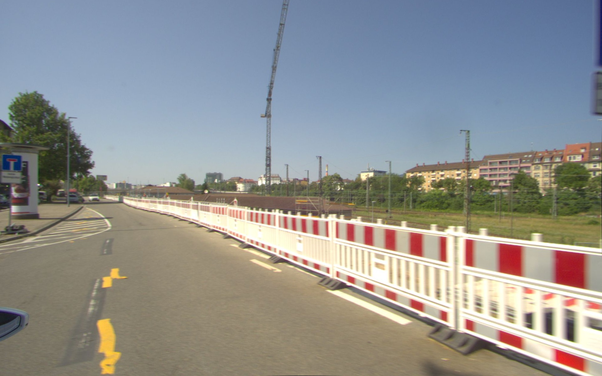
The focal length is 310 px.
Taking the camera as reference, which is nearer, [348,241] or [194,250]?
[348,241]

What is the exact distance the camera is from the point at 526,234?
177 ft

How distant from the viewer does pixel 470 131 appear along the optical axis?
140ft

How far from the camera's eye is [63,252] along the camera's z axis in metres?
8.27

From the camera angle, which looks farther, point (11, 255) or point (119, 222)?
point (119, 222)

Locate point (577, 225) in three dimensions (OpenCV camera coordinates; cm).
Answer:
(6793, 751, 7574)

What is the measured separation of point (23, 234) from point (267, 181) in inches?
2557

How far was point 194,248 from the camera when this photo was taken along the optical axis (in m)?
8.43

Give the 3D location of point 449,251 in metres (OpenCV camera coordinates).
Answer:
(16.04, 5.99, 33.44)

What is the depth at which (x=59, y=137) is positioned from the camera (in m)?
48.8

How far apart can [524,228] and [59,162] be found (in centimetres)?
8595

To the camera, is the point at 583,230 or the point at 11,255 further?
the point at 583,230

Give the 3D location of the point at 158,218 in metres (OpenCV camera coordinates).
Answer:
(-8.96, 1.49, 19.31)

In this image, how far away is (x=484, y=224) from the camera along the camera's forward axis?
71310 mm

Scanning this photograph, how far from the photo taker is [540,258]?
25.3m

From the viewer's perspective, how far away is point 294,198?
2269 inches

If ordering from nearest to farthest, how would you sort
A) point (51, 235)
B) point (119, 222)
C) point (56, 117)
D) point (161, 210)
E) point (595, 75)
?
point (595, 75) < point (51, 235) < point (119, 222) < point (161, 210) < point (56, 117)

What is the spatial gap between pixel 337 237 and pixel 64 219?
1969 cm

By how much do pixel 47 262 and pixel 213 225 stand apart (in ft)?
19.3

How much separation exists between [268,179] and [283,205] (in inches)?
881

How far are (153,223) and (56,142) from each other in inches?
1786

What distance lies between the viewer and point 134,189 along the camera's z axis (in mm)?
40892

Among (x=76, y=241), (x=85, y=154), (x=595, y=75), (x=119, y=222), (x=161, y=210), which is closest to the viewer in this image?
(x=595, y=75)
